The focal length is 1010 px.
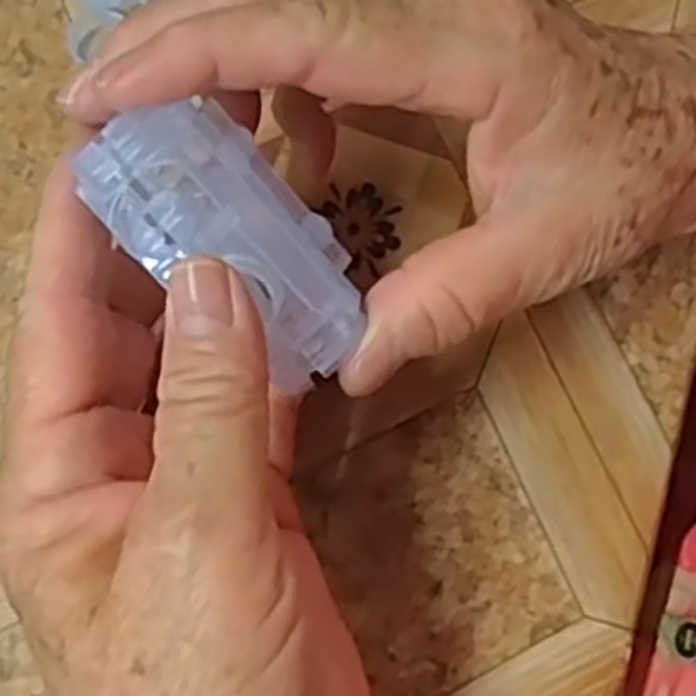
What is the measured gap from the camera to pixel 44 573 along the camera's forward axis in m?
0.189

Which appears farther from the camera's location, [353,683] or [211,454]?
[353,683]

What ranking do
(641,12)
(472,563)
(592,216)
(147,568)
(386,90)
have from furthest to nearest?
(641,12) → (472,563) → (592,216) → (386,90) → (147,568)

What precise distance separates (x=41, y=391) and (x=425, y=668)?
0.125 meters

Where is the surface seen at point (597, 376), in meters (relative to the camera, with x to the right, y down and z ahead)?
(0.070, 0.008, 0.287)

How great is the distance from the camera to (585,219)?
229 millimetres

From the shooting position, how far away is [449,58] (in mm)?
209

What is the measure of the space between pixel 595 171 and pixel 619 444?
88 millimetres

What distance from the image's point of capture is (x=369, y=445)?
0.277m

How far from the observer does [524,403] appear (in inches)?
11.16

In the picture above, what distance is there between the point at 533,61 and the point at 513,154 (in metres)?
0.021

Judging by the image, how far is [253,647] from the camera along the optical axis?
17.4 centimetres

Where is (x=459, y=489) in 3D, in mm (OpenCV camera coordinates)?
(30, 38, 275)

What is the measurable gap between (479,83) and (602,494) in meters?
0.123

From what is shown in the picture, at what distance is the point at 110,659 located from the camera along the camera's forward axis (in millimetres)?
176

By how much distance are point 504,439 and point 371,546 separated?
0.155ft

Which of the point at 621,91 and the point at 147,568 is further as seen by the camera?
the point at 621,91

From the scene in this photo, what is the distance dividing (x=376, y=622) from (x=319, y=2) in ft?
0.509

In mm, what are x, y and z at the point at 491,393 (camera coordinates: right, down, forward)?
(40, 12, 285)

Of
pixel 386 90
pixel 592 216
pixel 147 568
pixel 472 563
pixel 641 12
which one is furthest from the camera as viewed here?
pixel 641 12

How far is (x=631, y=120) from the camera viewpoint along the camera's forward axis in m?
0.229

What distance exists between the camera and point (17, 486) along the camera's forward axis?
0.197 metres

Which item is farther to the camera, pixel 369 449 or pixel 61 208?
pixel 369 449
